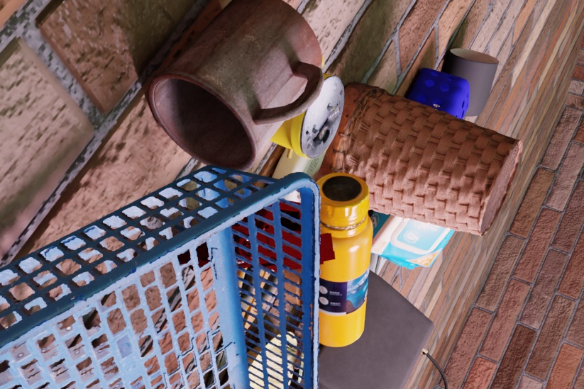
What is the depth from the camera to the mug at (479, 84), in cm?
112.8
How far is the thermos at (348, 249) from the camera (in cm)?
77.9
